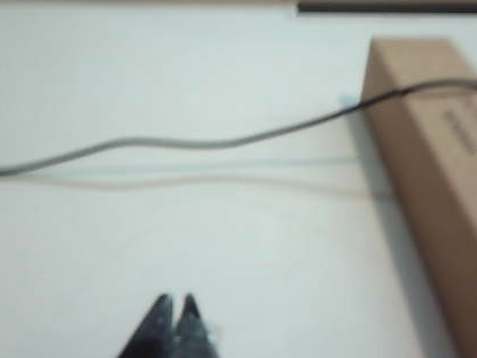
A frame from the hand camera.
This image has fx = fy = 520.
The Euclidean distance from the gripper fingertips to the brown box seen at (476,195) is 0.22 metres.
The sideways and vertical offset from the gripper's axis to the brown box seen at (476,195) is 0.13 metres to the right and 0.09 metres down.
